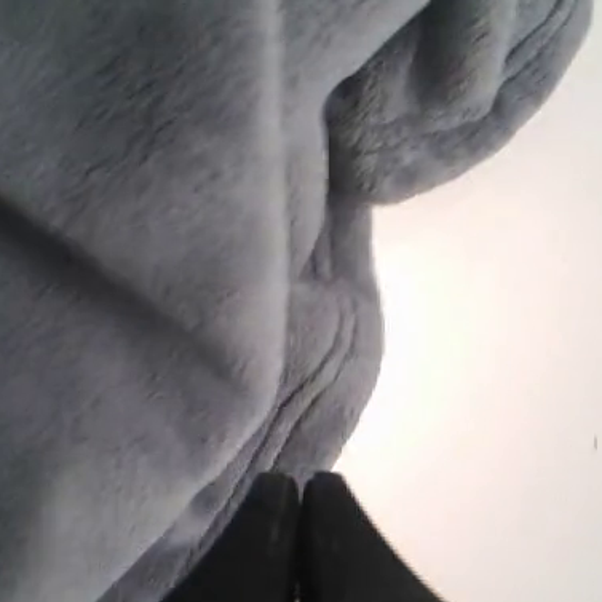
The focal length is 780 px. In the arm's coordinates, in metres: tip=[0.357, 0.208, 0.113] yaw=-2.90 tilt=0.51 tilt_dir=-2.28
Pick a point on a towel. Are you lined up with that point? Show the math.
Towel: at (79, 296)
Going straight down, the gripper lands at: (174, 480)
Gap right in the image ≈ -0.019 m
Gap up in the image ≈ 0.041 m
Image right, in the arm's axes = (cos(yaw), sin(yaw)) = (cos(-2.90), sin(-2.90)) = (-0.971, -0.239)
Image up, in the arm's axes = (-sin(yaw), cos(yaw)) = (0.239, -0.971)
Move = gap right × image right + gap up × image up = -0.019 × (-0.971, -0.239) + 0.041 × (0.239, -0.971) = (0.028, -0.035) m
New position = tip + move = (0.357, 0.208) + (0.028, -0.035) = (0.385, 0.173) m
Length of the move = √(0.028² + (-0.035)²) = 0.045 m
Lined up (within 0.02 m)? 0.045 ≥ 0.02, so no
